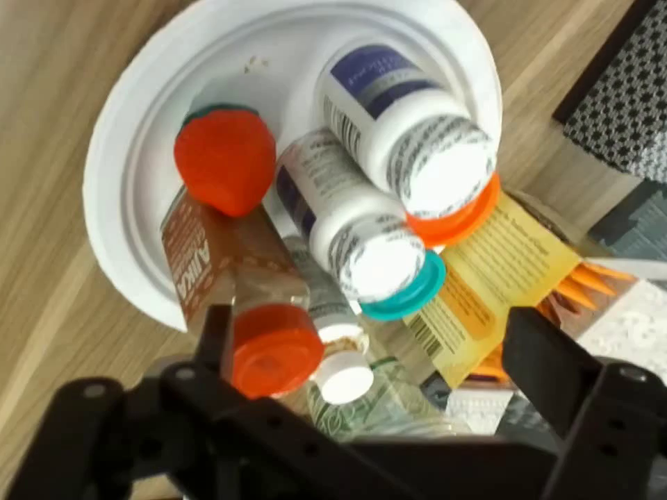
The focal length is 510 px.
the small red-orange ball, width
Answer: ~44 mm
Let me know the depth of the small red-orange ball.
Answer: ~209 mm
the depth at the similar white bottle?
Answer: ~216 mm
